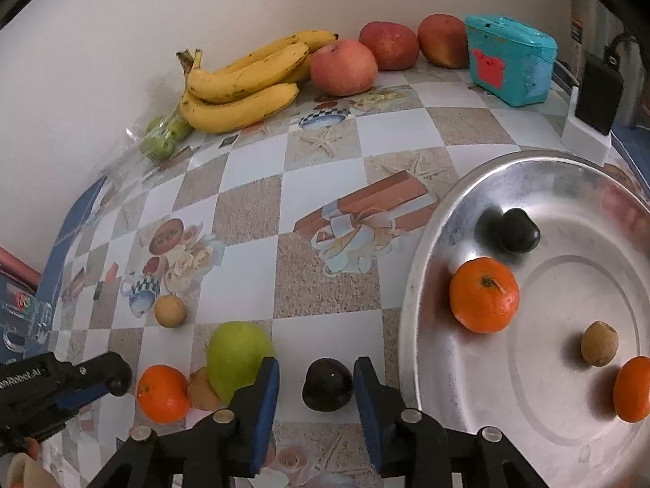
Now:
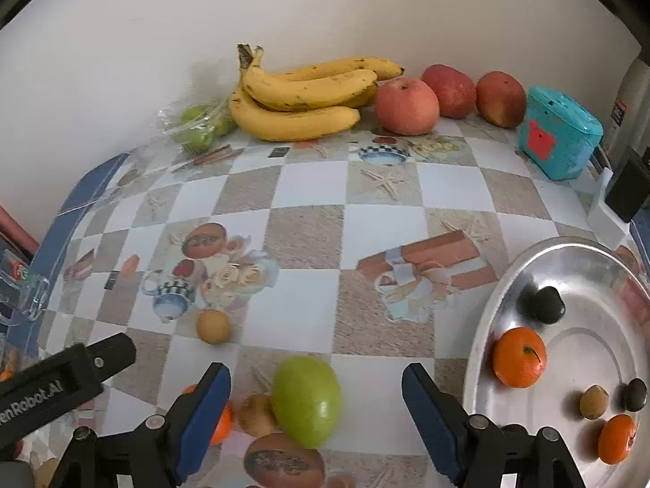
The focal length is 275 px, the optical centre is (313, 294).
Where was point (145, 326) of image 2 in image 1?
[124, 325]
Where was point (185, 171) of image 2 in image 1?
[151, 179]
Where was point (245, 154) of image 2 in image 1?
[201, 150]
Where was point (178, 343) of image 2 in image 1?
[148, 334]
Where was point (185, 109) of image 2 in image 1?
[148, 123]
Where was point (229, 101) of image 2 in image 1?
[180, 106]
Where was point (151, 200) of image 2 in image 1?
[125, 212]
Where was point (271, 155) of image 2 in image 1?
[221, 145]
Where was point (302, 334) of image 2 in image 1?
[245, 304]
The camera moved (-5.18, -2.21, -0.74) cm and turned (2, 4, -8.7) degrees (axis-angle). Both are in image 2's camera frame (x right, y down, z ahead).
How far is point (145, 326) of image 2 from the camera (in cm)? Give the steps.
In image 1: (124, 325)
Lens distortion: too large to triangulate
Depth by eye ~ 21.9 cm
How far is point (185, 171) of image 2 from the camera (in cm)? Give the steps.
In image 1: (151, 179)
Lens distortion: too large to triangulate
Depth by eye ~ 31.2 cm
